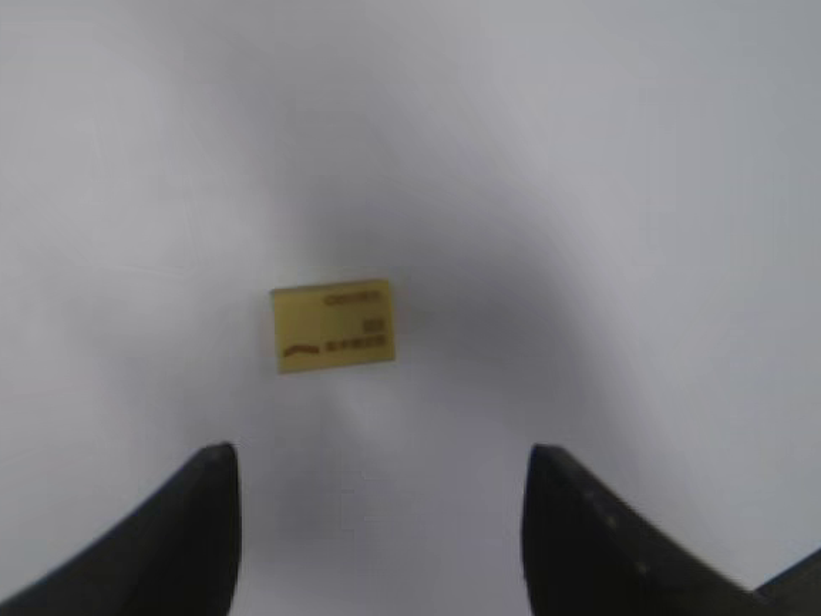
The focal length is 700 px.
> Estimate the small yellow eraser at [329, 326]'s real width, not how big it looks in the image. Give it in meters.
About 0.021 m across.
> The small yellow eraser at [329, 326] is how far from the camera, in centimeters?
Depth: 18.3 cm.
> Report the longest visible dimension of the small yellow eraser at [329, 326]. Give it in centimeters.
I make the small yellow eraser at [329, 326] about 3.1 cm.
